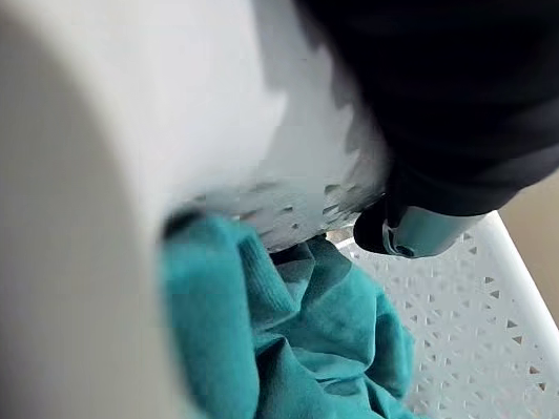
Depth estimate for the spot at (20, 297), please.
About 41 mm from the camera.
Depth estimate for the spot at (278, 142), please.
About 52 mm from the camera.
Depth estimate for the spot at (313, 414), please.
About 78 mm from the camera.
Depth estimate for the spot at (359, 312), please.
About 138 mm from the camera.
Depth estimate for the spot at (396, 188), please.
About 77 mm from the camera.
